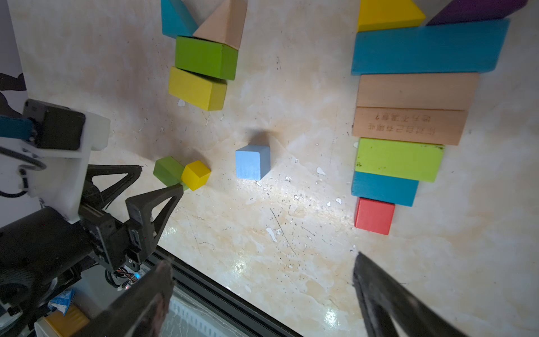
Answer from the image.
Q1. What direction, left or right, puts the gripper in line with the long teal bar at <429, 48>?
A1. Going by the photo, right.

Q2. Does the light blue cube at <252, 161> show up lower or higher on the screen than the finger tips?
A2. In the picture, the light blue cube at <252, 161> appears higher than the finger tips.

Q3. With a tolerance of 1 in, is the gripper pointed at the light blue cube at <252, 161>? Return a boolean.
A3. True

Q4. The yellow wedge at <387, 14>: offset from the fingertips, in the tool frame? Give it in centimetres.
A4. In the end effector's own frame, reaching the yellow wedge at <387, 14> takes a move of 8.6 cm right, 11.6 cm up and 10.1 cm forward.

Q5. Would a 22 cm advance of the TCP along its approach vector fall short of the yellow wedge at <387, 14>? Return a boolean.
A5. False

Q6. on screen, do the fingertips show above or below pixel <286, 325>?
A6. In the 2D image, the fingertips are above pixel <286, 325>.

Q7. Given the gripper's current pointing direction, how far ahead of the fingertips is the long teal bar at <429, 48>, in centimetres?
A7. The long teal bar at <429, 48> is 9.8 cm ahead.

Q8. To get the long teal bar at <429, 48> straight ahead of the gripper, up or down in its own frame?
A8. In the gripper's frame, pointing straight at the long teal bar at <429, 48> requires the gripper to move up.

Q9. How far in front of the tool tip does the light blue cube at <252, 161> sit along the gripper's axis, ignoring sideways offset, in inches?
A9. 4.7 in more.

